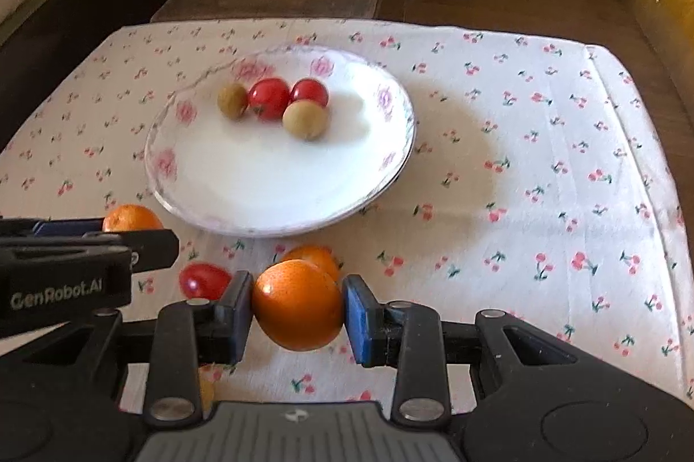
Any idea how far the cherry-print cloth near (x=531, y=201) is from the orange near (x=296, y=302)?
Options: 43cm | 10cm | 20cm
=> 20cm
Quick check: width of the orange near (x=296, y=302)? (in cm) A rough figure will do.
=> 3cm
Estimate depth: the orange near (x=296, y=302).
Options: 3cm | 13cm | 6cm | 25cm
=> 13cm
